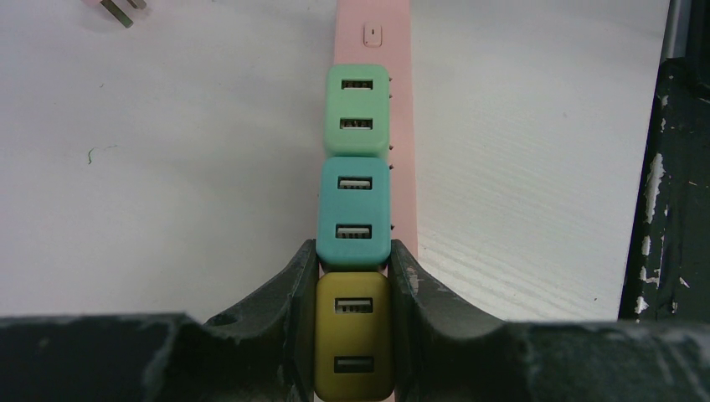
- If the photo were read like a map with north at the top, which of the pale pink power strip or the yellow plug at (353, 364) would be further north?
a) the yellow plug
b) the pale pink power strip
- b
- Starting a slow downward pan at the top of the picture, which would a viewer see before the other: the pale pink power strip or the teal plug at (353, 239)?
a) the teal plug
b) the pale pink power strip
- b
